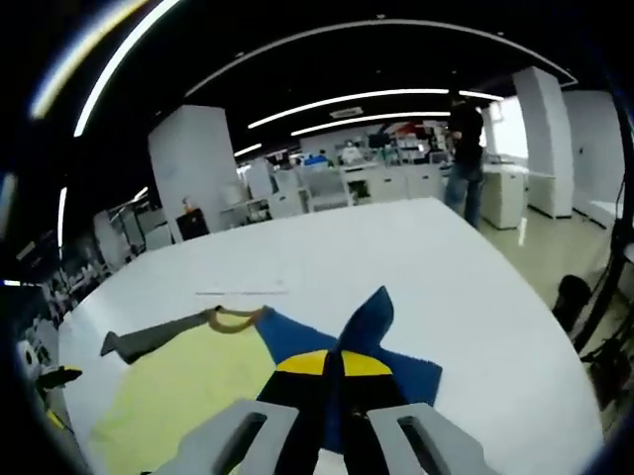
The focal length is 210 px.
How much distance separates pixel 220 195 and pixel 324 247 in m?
2.83

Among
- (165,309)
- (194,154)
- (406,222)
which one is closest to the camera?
(165,309)

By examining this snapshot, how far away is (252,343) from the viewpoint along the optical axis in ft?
0.88

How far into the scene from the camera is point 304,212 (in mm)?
2342

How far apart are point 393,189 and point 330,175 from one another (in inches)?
27.16

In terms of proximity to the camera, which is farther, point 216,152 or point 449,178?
point 216,152

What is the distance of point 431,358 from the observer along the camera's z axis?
194mm

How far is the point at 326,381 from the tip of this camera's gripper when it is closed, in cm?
5.1

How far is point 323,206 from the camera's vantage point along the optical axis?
2.29 meters

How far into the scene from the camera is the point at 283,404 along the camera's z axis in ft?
0.20

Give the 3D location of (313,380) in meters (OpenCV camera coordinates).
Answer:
(-0.006, 0.053, 0.078)

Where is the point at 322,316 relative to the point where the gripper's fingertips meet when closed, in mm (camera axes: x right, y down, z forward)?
(-20, 42, 194)

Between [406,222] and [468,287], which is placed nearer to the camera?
[468,287]

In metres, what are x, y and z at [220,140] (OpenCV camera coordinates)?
(-1.736, -1.850, 2.698)

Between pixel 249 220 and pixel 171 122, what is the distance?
6.828ft

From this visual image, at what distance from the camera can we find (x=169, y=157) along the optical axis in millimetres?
2181

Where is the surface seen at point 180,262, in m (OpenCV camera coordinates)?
(-0.648, 0.035, 0.761)

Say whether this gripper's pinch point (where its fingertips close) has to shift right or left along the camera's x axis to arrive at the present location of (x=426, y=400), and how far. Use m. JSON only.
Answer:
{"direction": "right", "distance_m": 0.083}

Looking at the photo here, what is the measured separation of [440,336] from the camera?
0.716ft

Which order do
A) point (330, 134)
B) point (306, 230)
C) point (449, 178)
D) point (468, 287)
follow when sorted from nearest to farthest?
point (468, 287) → point (306, 230) → point (449, 178) → point (330, 134)

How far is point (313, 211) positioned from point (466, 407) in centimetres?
229.8

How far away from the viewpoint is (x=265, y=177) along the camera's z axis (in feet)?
7.51

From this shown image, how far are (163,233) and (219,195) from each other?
141.3 cm

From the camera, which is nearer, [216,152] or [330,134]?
[216,152]

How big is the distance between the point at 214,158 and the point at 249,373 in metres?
3.33

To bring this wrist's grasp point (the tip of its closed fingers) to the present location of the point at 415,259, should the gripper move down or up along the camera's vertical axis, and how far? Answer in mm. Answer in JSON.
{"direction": "up", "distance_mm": 45}

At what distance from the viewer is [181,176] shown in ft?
7.46
